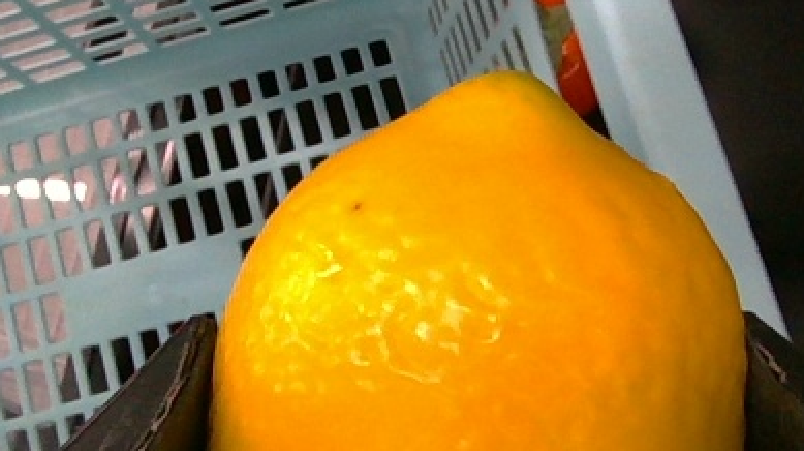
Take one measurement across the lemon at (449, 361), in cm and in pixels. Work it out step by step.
True size ~ 5.6 cm
Endpoints: (215, 361), (745, 361)
Size in pixels = 745 - 215 = 530 px
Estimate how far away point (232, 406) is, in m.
0.08
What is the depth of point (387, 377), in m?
0.08
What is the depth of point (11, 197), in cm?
39.1
